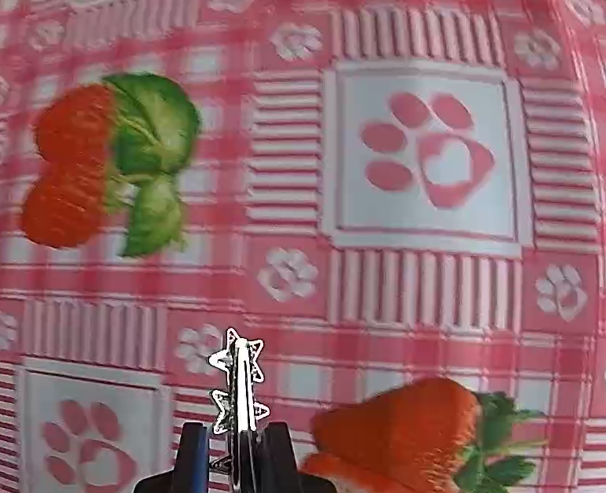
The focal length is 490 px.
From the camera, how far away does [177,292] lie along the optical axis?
0.566 feet

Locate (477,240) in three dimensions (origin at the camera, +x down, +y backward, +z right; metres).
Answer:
(-0.003, -0.160, 0.060)

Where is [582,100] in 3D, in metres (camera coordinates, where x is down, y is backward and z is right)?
(-0.060, -0.162, 0.110)

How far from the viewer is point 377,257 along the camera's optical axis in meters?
0.164

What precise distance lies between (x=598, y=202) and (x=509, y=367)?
70 millimetres

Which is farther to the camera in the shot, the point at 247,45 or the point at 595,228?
the point at 247,45

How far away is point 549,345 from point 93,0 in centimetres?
25.1

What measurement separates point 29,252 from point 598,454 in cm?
24.2

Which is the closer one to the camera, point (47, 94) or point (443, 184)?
point (443, 184)

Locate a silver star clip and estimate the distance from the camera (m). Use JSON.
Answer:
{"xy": [240, 411], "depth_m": 0.118}

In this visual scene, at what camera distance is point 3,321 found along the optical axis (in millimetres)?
183

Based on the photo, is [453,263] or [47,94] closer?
[453,263]

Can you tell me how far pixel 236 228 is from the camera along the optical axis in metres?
0.173

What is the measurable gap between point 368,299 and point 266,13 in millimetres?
124

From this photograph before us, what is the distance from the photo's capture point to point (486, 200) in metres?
0.162

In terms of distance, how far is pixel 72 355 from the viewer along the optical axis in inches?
6.89

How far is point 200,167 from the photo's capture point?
0.589ft

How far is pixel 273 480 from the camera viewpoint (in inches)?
3.46
